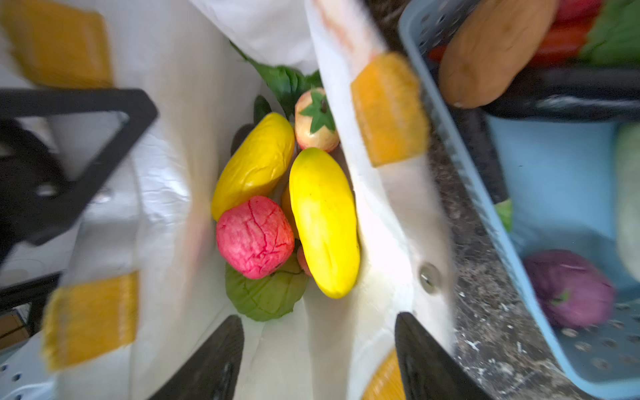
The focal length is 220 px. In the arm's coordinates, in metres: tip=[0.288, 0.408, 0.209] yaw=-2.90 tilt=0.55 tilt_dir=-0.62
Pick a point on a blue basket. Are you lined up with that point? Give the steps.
Blue basket: pixel (556, 159)
Going straight down, the gripper lands at: (359, 259)
Error right in the picture ≈ 0.166 m
Error up in the picture ≈ 0.076 m
Picture right, in the arm's axes = (cos(yaw), sin(yaw)) = (cos(-2.90), sin(-2.90)) = (-0.971, -0.239)
Picture up, in the arm's axes = (-sin(yaw), cos(yaw)) = (0.239, -0.971)
Move = error right × picture right + error up × picture up = 0.166 × (-0.971, -0.239) + 0.076 × (0.239, -0.971) = (-0.143, -0.113) m
Target = tip + move = (0.288, 0.408) + (-0.143, -0.113) = (0.145, 0.295) m
Length of the move = √((-0.143)² + (-0.113)²) = 0.182 m
Lined up (within 0.02 m)? 0.182 ≥ 0.02, so no
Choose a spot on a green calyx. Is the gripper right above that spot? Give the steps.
Green calyx: pixel (318, 110)
Going straight down, the gripper lands at: (359, 259)
Error right in the picture ≈ -0.041 m
Error up in the picture ≈ 0.118 m
Picture right, in the arm's axes = (cos(yaw), sin(yaw)) = (cos(-2.90), sin(-2.90)) = (-0.971, -0.239)
Picture up, in the arm's axes = (-sin(yaw), cos(yaw)) = (0.239, -0.971)
Move = error right × picture right + error up × picture up = -0.041 × (-0.971, -0.239) + 0.118 × (0.239, -0.971) = (0.068, -0.105) m
Target = tip + move = (0.288, 0.408) + (0.068, -0.105) = (0.356, 0.303) m
Length of the move = √(0.068² + (-0.105)²) = 0.125 m
Lined up (within 0.02 m)? 0.125 ≥ 0.02, so no
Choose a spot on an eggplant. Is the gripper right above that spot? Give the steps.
Eggplant: pixel (578, 93)
Going straight down, the gripper lands at: (359, 259)
Error right in the picture ≈ 0.153 m
Error up in the picture ≈ 0.118 m
Picture right, in the arm's axes = (cos(yaw), sin(yaw)) = (cos(-2.90), sin(-2.90)) = (-0.971, -0.239)
Picture up, in the arm's axes = (-sin(yaw), cos(yaw)) = (0.239, -0.971)
Move = error right × picture right + error up × picture up = 0.153 × (-0.971, -0.239) + 0.118 × (0.239, -0.971) = (-0.120, -0.151) m
Target = tip + move = (0.288, 0.408) + (-0.120, -0.151) = (0.168, 0.257) m
Length of the move = √((-0.120)² + (-0.151)²) = 0.193 m
Lined up (within 0.02 m)? 0.193 ≥ 0.02, so no
